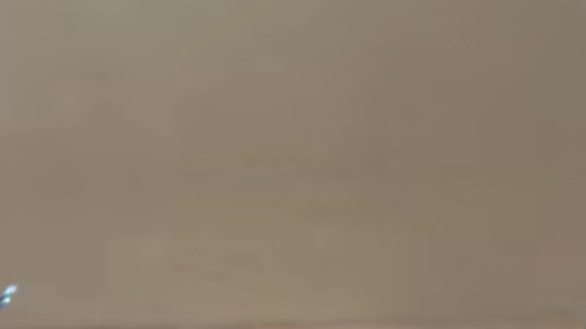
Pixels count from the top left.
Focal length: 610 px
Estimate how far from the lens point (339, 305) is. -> Around 0.634 m.
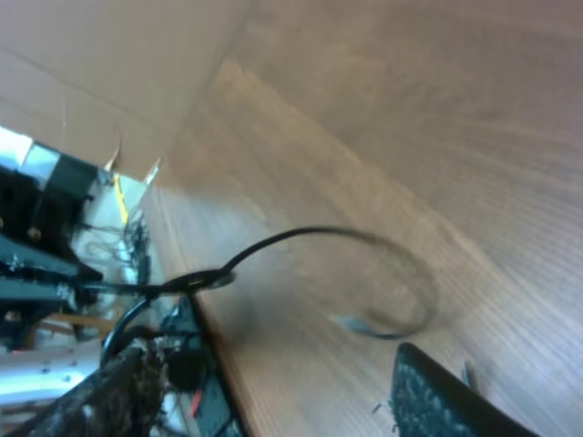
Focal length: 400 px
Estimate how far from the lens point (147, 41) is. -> Around 0.826 m.
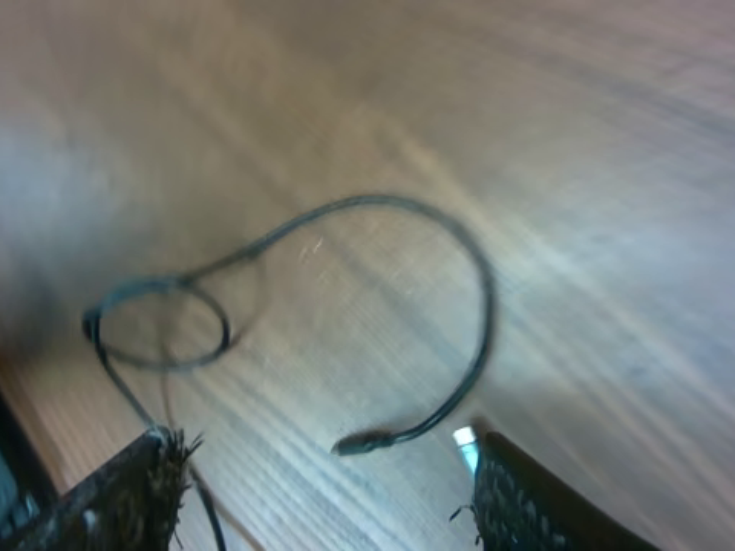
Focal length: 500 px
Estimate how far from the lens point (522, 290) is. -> Around 0.263 m.
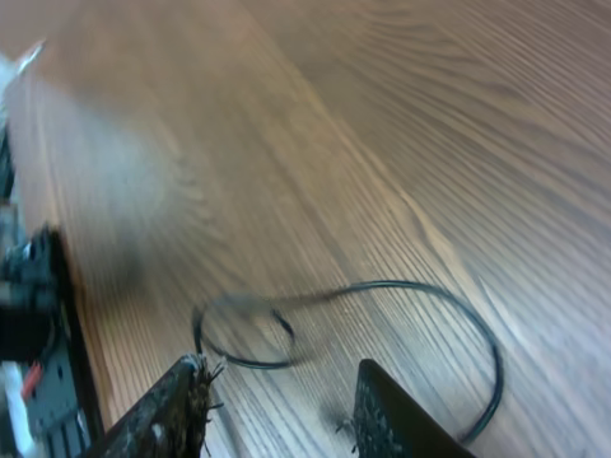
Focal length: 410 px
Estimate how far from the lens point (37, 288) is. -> Around 0.467 m.
